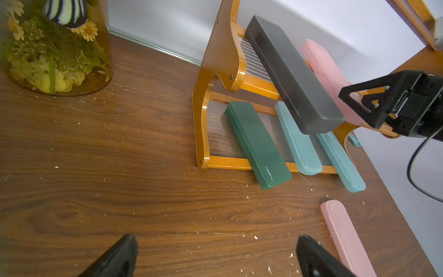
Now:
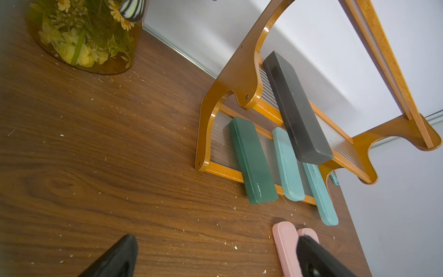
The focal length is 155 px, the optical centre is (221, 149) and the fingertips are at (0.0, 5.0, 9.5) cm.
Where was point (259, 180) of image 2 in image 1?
[267, 163]
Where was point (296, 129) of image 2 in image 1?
[295, 99]
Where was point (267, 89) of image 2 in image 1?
[255, 62]
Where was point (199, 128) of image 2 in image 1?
[194, 124]
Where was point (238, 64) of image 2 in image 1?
[218, 42]
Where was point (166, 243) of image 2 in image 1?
[181, 249]
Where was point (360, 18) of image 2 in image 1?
out of view
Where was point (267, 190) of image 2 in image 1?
[278, 171]
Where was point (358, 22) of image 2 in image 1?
out of view
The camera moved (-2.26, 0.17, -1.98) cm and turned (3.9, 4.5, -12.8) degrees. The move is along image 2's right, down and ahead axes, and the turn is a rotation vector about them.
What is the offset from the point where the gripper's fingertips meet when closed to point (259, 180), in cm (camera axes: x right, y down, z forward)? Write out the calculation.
Match in image 1: (267, 163)
Lens distortion: small, but non-square pixels can throw off triangulation
Depth by eye ≈ 32.8 cm
Right of the camera ≈ 7.9 cm
Down from the camera ≈ 6.0 cm
Offset = (right, down, depth) - fingertips = (7.9, 6.0, 32.8) - (0.0, 5.0, 9.5) = (7.9, 1.0, 23.3) cm
Is that point where the fingertips would close? no
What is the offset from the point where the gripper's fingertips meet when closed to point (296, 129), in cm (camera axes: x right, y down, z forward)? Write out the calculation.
Match in image 1: (295, 99)
Lens distortion: small
Corrected for the turn = (295, 99) rotated by (-3.9, -4.5, 12.8) degrees = (287, 127)
Shift in x = 287 - 296 = -9 px, too small to triangulate
Depth by eye ≈ 22.5 cm
Right of the camera ≈ 10.8 cm
Down from the camera ≈ -2.7 cm
Offset = (right, down, depth) - fingertips = (10.8, -2.7, 22.5) - (0.0, 5.0, 9.5) = (10.8, -7.7, 13.0) cm
Is that point where the fingertips would close? no
